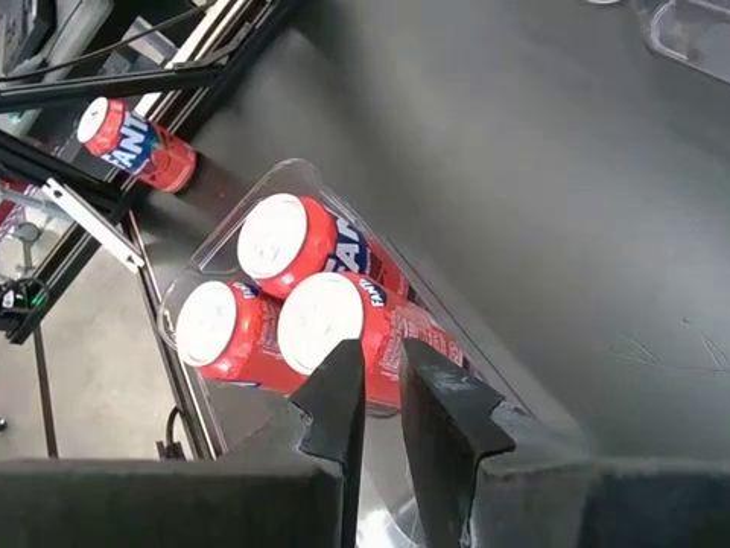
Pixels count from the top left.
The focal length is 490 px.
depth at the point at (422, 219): 39.6 centimeters
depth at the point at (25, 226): 303.4 centimeters
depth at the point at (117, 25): 83.2 centimeters
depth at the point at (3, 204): 120.7 centimeters
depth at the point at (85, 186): 60.9 centimeters
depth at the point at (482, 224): 36.6 centimeters
